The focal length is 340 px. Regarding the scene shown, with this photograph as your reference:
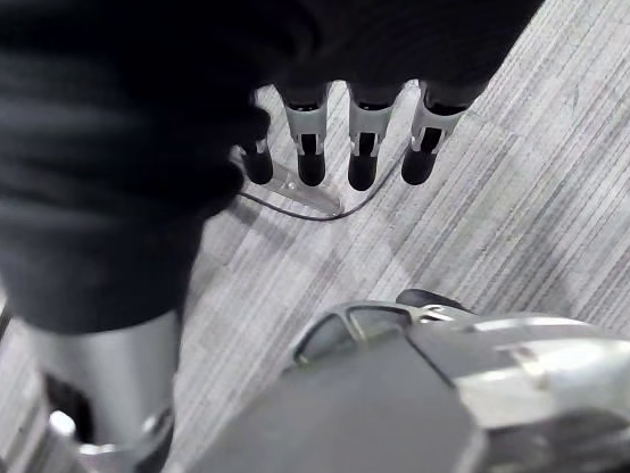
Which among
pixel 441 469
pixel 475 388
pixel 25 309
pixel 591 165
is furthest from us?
pixel 591 165

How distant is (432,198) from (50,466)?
0.935m

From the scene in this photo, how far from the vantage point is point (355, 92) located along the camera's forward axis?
0.354ft

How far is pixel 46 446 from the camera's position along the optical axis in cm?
70.1

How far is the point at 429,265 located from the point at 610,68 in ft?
1.339

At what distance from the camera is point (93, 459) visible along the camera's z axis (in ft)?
0.267

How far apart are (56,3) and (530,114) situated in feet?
2.178

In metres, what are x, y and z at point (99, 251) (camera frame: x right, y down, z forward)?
(-0.035, 0.002, 0.055)

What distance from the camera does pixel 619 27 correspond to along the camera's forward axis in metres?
0.540

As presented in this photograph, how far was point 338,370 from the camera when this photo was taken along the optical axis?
13.5 cm

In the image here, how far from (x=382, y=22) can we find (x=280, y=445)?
0.389ft

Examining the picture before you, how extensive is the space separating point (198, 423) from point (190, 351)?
0.431 feet

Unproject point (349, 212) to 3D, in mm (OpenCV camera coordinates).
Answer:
(61, -43, 611)

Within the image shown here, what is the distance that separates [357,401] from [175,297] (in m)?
0.076

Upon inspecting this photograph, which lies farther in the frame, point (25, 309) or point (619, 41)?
point (619, 41)

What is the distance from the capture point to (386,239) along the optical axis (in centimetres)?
58.7

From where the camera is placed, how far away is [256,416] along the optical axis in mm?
128

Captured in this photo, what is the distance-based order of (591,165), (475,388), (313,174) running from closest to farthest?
(475,388) → (313,174) → (591,165)

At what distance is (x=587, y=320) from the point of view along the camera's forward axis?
502 mm

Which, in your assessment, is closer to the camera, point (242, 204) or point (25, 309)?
point (25, 309)

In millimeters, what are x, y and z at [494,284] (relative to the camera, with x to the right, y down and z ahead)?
(275, 74, 537)

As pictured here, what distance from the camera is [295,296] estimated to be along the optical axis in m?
0.617

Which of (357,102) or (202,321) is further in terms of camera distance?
(202,321)
